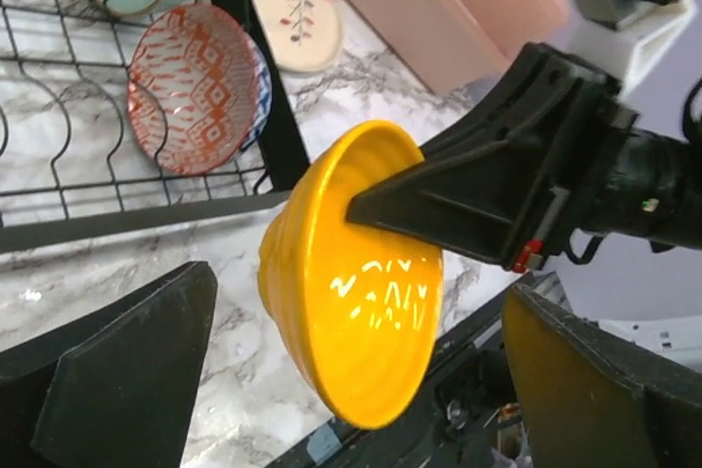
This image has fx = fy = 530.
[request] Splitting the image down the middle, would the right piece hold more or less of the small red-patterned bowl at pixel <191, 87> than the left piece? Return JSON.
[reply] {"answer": "less"}
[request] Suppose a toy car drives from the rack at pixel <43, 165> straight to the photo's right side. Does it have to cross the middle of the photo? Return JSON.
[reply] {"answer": "yes"}
